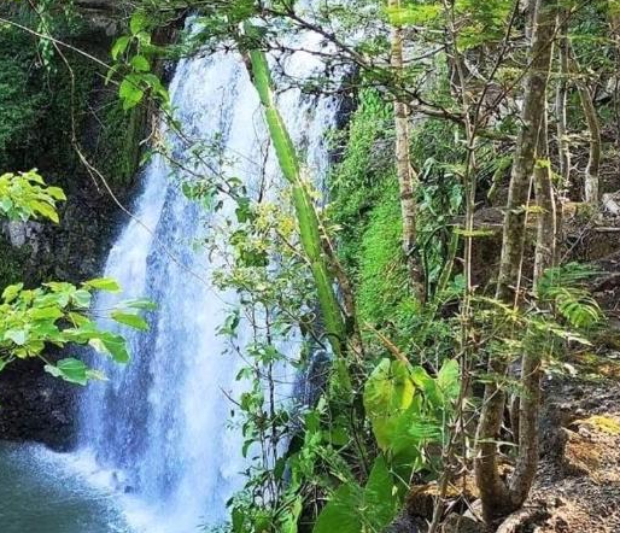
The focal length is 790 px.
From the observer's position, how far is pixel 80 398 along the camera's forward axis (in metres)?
10.3

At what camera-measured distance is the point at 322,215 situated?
374 centimetres

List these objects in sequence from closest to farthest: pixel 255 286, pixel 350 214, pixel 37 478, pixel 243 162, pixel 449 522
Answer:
1. pixel 449 522
2. pixel 255 286
3. pixel 350 214
4. pixel 243 162
5. pixel 37 478

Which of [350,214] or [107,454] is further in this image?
[107,454]

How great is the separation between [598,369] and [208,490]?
554 centimetres

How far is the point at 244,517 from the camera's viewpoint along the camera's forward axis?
12.1 ft

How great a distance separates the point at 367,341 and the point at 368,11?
9.54ft

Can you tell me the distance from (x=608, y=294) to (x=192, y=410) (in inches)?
220

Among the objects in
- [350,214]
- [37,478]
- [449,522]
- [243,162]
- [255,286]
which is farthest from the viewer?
[37,478]

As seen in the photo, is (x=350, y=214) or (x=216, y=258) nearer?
(x=350, y=214)

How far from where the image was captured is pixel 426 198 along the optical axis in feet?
16.0

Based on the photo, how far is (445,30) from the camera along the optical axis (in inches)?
80.6

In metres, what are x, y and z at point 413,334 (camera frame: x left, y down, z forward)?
(-0.28, 0.19, 2.23)

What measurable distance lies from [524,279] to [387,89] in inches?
43.4

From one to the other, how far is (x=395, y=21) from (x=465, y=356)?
2.81ft

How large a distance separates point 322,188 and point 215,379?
2.58 m

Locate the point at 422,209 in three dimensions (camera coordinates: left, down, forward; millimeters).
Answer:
(-644, -334, 4760)

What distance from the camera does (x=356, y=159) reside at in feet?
20.3

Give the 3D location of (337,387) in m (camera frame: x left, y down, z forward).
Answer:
(-0.10, 0.47, 3.12)

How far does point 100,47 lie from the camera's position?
1083cm

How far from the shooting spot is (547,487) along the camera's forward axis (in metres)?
2.60

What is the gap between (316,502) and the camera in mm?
3809

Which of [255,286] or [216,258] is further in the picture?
[216,258]
